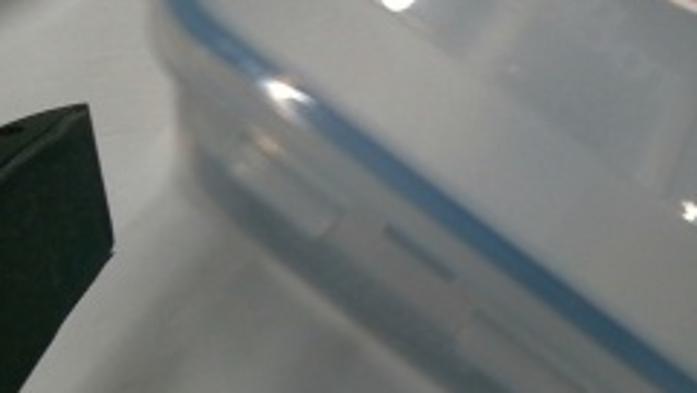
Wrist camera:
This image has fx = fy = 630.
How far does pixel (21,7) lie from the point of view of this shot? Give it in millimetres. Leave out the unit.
161
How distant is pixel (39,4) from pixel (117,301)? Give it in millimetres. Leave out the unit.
83
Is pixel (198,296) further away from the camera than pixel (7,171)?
Yes
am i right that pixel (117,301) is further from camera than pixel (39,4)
No
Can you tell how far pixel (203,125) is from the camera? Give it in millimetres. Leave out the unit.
159
